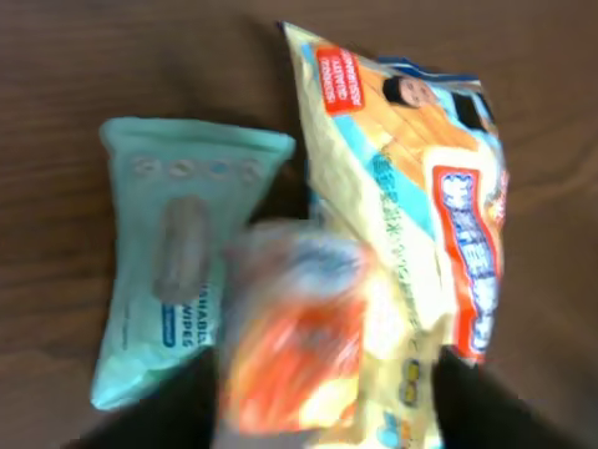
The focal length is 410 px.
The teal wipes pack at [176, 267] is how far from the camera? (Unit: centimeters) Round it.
16 centimeters.

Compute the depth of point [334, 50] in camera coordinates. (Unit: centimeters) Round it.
16 centimeters.

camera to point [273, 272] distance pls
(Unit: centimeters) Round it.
14 centimeters.

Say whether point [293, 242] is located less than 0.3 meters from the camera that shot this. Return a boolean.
True

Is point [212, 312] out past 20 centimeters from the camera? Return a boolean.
False

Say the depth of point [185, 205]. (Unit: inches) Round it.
7 inches.

